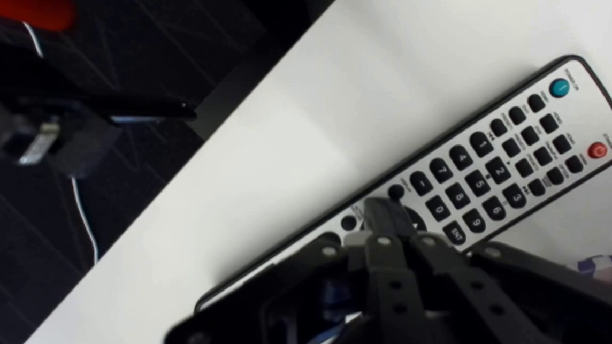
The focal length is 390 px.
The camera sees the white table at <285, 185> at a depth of eight inches.
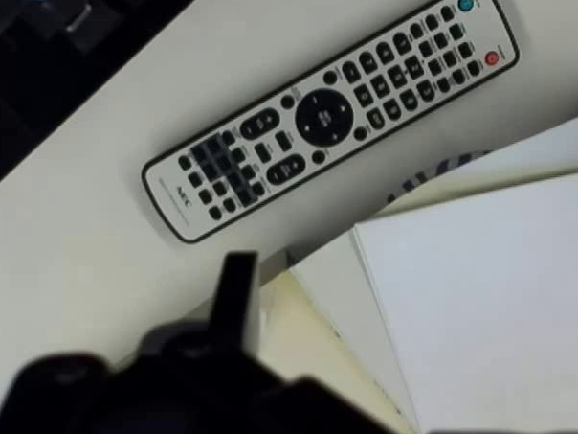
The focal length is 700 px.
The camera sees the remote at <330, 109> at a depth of fifteen inches.
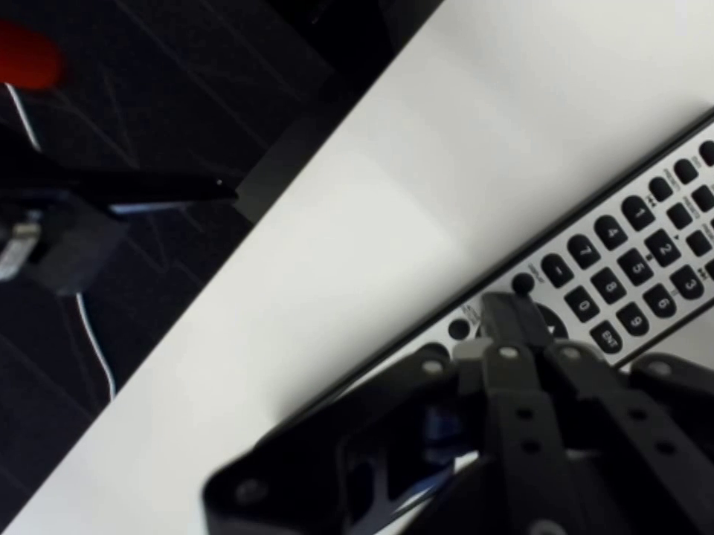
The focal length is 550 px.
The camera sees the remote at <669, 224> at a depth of seven inches.
